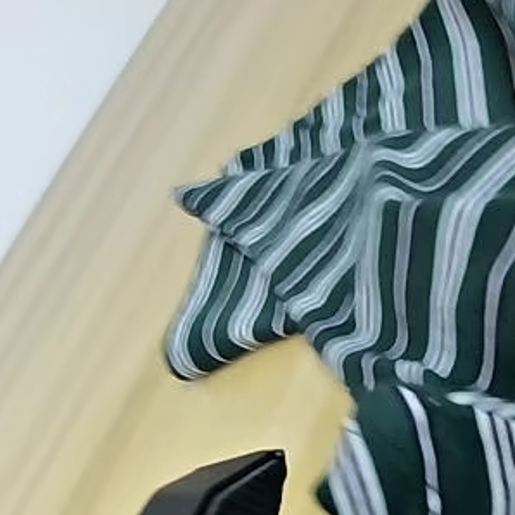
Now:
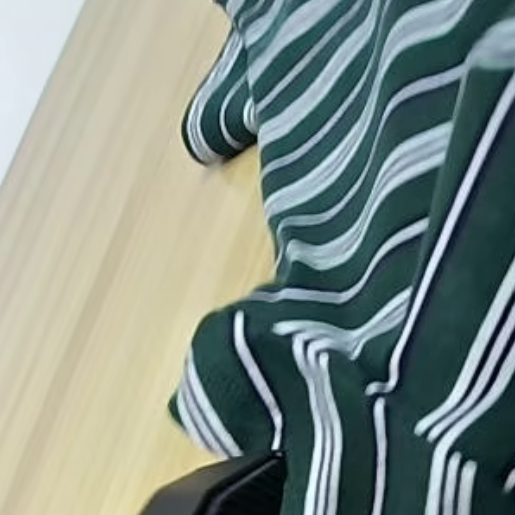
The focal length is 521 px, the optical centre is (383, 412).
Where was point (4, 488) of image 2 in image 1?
out of view
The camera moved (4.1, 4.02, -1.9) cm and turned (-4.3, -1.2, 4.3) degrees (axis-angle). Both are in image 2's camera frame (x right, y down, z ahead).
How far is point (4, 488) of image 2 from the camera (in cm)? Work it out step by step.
In image 1: out of view, so can't triangulate
Depth by eye: about 27.4 cm
